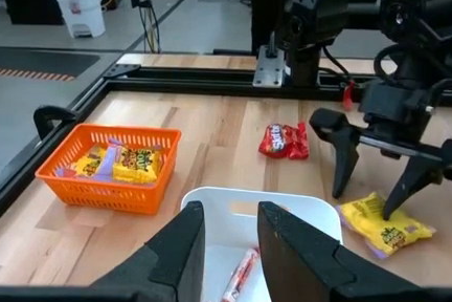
Q1. Work out where to send the fingers, relative to themselves, to reach the yellow packet at column 389, row 235. [cm]
A1. Right by 18.4 cm, down by 14.0 cm, forward by 20.3 cm

Q2. If you want to line up with the shiny red packet at column 285, row 143, is it a left or a right move?
A2. Right

Q3. What is the distance that the fingertips are from the orange bin at column 121, row 196, in cm?
A3. About 29.9 cm

Q4. Report the depth value at the shiny red packet at column 285, row 143. [cm]
A4. About 47.0 cm

